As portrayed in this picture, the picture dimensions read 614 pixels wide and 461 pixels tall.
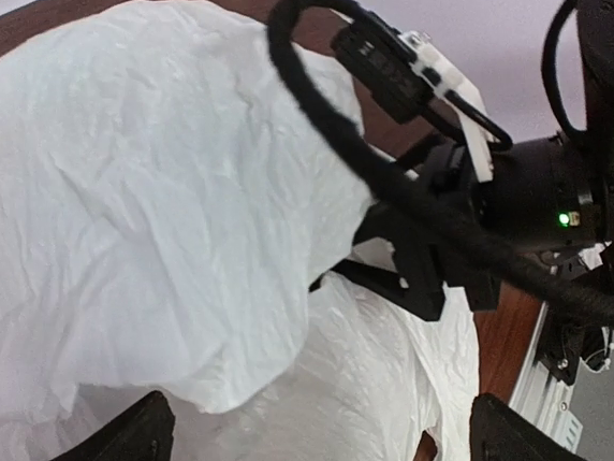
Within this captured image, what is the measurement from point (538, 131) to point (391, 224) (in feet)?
1.488

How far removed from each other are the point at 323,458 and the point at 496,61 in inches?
20.71

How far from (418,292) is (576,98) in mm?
448

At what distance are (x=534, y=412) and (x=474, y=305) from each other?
9.14 inches

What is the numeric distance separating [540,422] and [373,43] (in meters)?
0.358

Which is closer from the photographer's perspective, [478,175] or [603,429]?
[478,175]

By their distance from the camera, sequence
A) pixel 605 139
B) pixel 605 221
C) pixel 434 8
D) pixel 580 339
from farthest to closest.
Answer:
pixel 434 8 > pixel 580 339 > pixel 605 221 > pixel 605 139

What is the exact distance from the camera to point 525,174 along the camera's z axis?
5.42 inches

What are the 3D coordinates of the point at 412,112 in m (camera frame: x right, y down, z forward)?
(0.046, -0.051, 0.147)

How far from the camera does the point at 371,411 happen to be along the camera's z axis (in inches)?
8.85

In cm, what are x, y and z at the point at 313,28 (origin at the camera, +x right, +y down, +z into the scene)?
(0.8, -27.8, 44.6)

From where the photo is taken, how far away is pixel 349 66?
0.149 meters

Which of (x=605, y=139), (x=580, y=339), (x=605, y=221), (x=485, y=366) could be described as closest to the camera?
(x=605, y=139)

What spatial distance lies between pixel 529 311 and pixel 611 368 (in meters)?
0.194

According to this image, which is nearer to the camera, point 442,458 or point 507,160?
point 507,160

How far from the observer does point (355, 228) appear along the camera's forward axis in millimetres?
167

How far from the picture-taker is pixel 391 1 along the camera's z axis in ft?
1.571

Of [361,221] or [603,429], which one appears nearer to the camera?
[361,221]

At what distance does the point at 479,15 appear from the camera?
16.19 inches

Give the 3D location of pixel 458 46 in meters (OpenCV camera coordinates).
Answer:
(0.224, -0.273, 0.457)

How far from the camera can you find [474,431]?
87mm

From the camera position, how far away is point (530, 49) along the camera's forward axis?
39.2 centimetres

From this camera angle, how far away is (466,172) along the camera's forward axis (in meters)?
0.146
